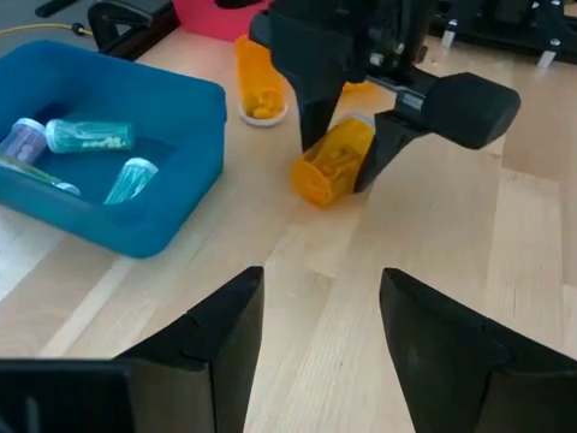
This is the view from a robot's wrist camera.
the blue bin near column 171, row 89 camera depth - 30.0 centimetres.
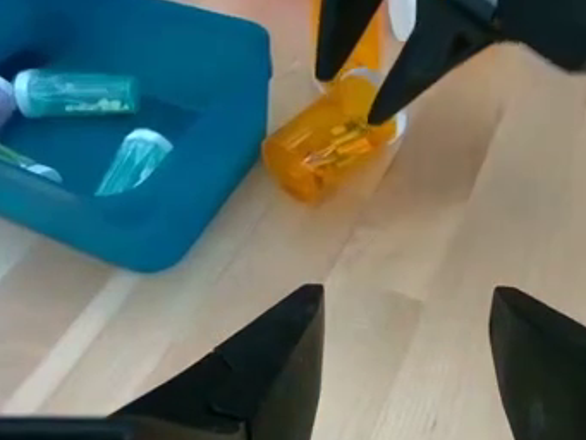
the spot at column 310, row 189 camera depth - 29.1 centimetres.
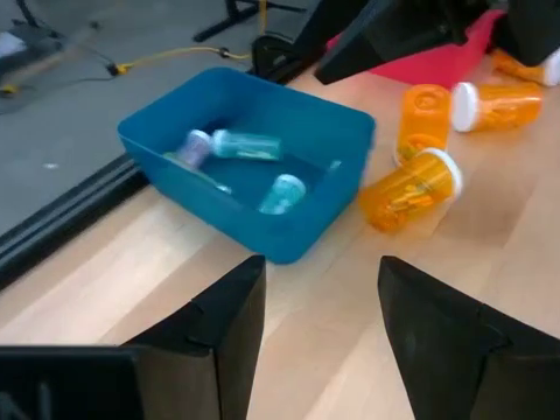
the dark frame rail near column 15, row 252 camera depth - 30.1 centimetres.
